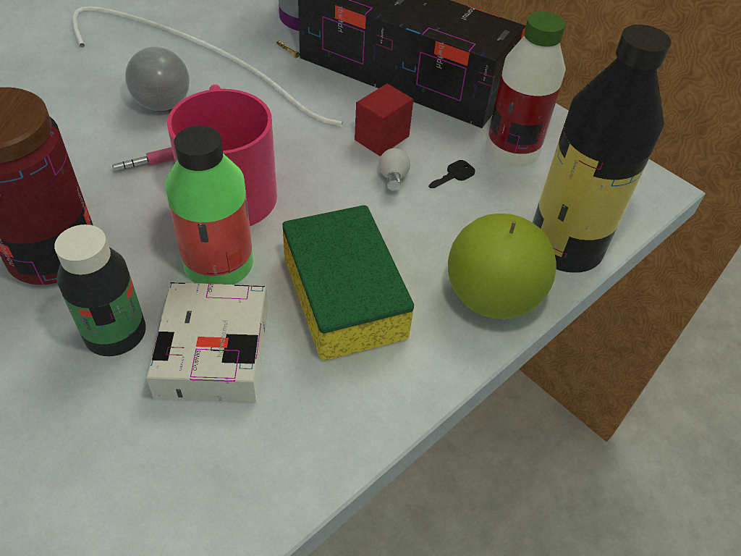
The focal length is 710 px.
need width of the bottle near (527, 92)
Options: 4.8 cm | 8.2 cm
4.8 cm
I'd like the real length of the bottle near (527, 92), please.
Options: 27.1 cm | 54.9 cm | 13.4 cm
13.4 cm
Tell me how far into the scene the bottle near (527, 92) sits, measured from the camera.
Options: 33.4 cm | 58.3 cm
58.3 cm
